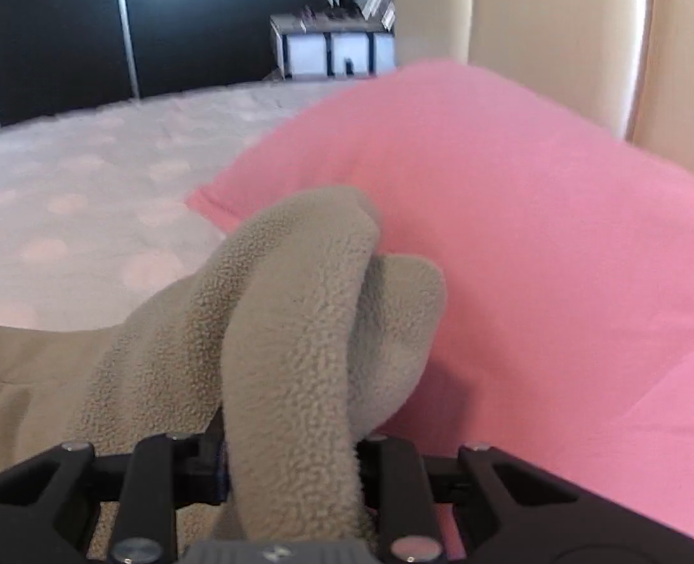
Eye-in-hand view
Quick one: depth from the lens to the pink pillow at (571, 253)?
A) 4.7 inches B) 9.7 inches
B)
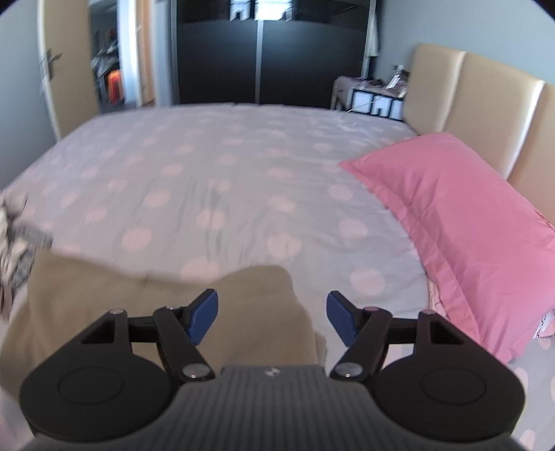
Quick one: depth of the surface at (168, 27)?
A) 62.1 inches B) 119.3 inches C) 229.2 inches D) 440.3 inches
A)
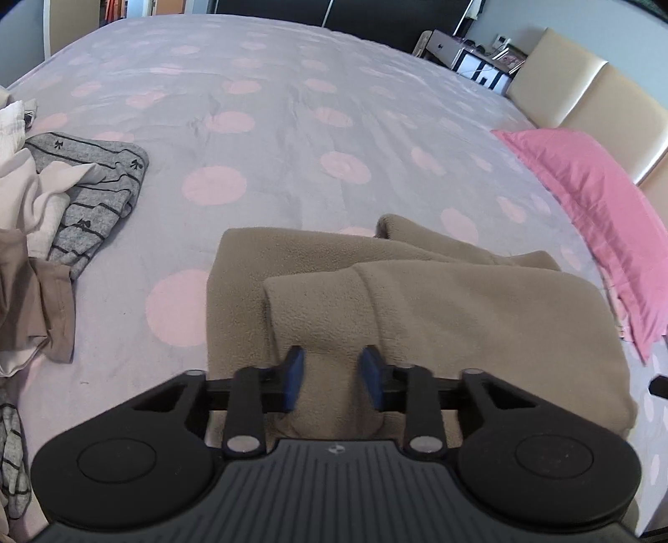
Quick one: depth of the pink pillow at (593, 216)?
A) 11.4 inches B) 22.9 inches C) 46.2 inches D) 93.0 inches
B)
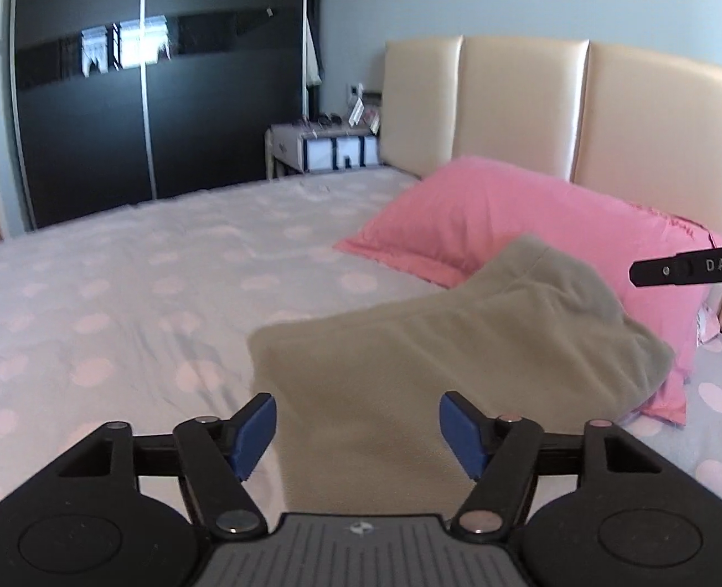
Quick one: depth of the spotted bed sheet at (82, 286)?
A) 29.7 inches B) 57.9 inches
A)
